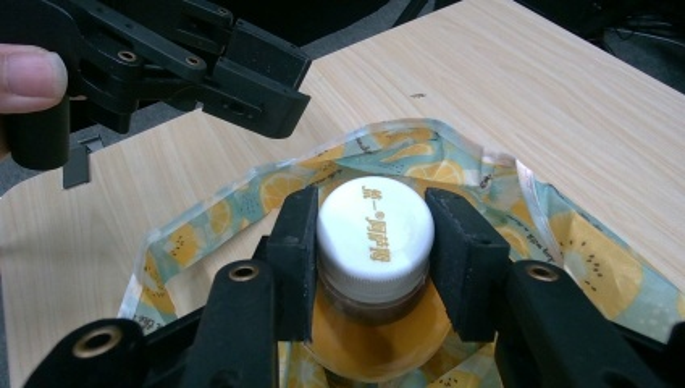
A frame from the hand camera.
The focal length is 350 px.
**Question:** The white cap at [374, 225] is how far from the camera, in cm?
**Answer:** 7.3 centimetres.

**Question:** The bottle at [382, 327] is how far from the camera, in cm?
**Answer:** 8.3 centimetres.

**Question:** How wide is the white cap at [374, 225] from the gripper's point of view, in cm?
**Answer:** 2.4 centimetres.

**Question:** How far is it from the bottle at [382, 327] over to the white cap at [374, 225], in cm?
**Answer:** 2.7 centimetres.

